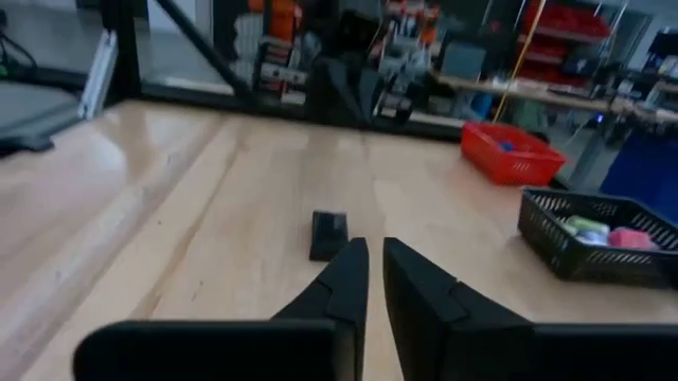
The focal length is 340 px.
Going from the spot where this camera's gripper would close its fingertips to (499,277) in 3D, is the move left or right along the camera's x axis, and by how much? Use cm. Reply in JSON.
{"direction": "right", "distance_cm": 14.0}

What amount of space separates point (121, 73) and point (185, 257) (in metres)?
0.446

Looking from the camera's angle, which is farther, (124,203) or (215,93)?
(215,93)

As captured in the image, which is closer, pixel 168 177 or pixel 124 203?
pixel 124 203

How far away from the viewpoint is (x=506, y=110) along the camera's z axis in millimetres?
3654

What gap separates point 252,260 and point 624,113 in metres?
2.590

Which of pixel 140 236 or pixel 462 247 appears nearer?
pixel 140 236

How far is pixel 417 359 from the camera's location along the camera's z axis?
2.88 inches

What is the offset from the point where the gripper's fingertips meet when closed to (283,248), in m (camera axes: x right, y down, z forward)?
(-0.064, 0.033, 0.208)

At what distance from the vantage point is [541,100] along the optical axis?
1975 mm

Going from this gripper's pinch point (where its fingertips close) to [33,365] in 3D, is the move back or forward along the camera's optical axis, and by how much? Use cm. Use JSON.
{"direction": "forward", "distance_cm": 8.4}

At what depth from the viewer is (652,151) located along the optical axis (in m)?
2.279

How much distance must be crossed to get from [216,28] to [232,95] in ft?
11.000

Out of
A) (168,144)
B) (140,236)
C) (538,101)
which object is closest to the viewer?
(140,236)

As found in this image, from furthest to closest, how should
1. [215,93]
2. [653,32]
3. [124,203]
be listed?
[653,32] → [215,93] → [124,203]

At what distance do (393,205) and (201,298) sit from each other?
0.243 meters

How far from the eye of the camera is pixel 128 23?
54.0cm

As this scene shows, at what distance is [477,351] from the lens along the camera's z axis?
0.048 m

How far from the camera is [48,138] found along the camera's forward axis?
43.4 centimetres

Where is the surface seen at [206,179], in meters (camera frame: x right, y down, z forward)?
(-0.159, -0.015, 0.405)

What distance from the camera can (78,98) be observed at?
0.564 metres

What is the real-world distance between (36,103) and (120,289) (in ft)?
1.510

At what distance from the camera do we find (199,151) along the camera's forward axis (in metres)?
0.466

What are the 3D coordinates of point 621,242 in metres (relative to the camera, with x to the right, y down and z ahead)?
(0.282, 0.052, 0.345)

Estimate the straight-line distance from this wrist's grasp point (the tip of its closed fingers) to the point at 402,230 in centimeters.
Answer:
27.1

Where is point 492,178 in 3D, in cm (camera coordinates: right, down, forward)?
(23.1, -2.1, 52.8)

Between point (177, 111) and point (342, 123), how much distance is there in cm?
29.0
